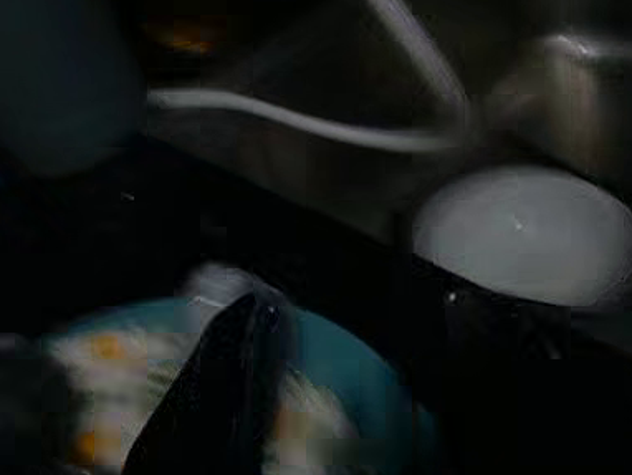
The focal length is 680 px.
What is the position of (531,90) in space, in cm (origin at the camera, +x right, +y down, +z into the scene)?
(21.6, -14.7, 65.8)

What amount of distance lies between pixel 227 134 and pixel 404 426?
323 mm

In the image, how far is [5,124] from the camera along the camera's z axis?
1.431 ft

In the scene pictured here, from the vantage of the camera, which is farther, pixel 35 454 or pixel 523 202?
pixel 523 202

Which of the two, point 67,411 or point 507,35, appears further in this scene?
point 507,35

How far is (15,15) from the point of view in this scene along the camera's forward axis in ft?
1.231

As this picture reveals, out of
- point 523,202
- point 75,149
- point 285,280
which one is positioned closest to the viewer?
point 285,280

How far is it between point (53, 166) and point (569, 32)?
1.678 feet

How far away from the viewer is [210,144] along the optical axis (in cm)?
48.5

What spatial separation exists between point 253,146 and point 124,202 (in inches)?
5.03

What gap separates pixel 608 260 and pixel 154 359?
0.372m

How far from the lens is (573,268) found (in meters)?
0.505

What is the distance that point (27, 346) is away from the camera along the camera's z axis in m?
0.278

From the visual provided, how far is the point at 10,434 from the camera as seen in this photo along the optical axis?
243 millimetres

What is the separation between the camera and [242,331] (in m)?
0.095

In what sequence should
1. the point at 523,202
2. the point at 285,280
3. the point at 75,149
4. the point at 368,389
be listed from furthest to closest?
the point at 523,202
the point at 75,149
the point at 285,280
the point at 368,389

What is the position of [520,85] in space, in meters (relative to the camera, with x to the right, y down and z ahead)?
(0.205, -0.152, 0.659)

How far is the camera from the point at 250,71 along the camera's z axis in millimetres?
505

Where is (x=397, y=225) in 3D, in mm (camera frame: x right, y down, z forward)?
(75, -11, 602)

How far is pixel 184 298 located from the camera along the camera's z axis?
27.4 cm

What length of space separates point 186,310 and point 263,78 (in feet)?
0.914

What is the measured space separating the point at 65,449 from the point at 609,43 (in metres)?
0.634

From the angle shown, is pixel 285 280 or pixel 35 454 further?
pixel 285 280
